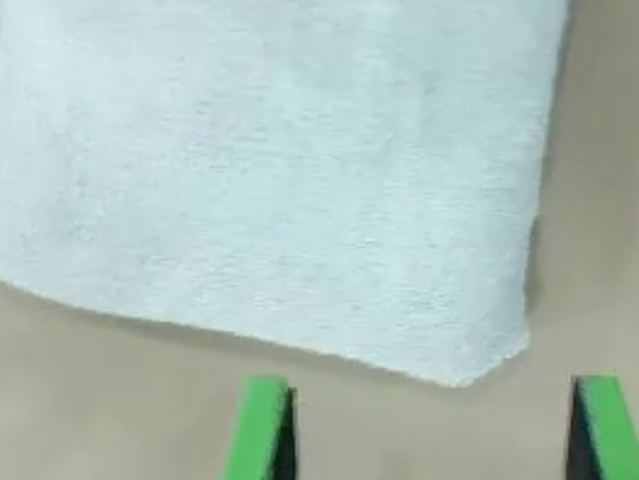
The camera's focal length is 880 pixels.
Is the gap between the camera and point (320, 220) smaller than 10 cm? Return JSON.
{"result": false}
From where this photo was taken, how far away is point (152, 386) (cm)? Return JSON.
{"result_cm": 31.6}
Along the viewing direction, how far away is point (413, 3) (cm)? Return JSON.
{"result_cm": 22.7}
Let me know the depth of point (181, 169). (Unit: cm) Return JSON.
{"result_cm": 26.2}
